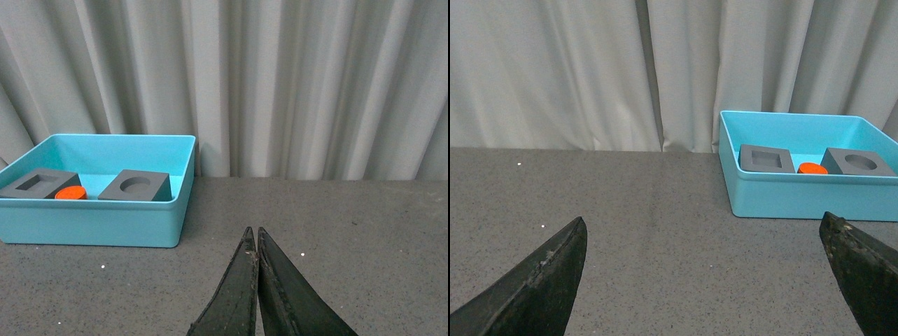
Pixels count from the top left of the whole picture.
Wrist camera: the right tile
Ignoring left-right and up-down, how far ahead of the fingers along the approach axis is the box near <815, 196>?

11.4 inches

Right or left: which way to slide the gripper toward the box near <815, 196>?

right

